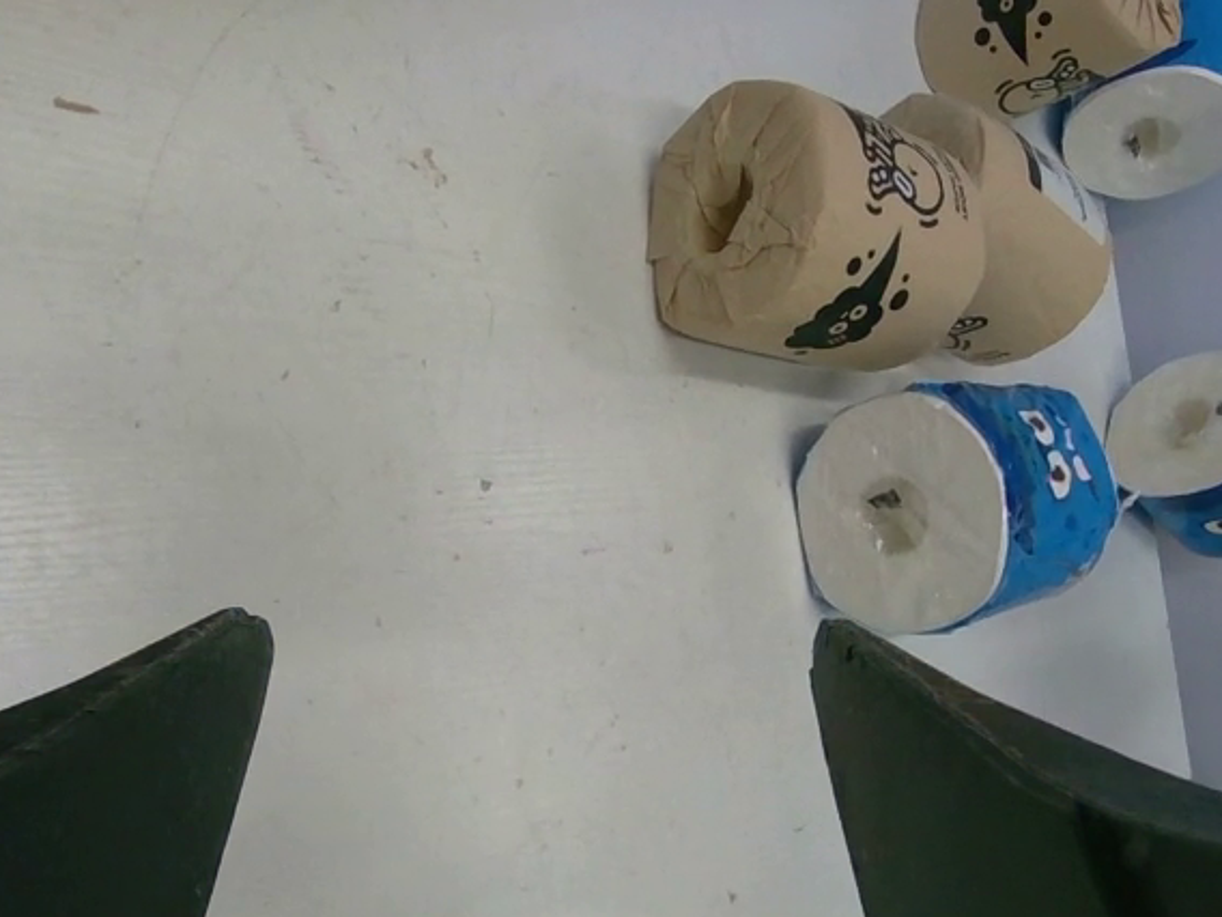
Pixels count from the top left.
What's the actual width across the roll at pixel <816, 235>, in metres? 0.102 m
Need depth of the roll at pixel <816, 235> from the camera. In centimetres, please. 35.3 cm
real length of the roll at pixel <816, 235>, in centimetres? 14.7 cm
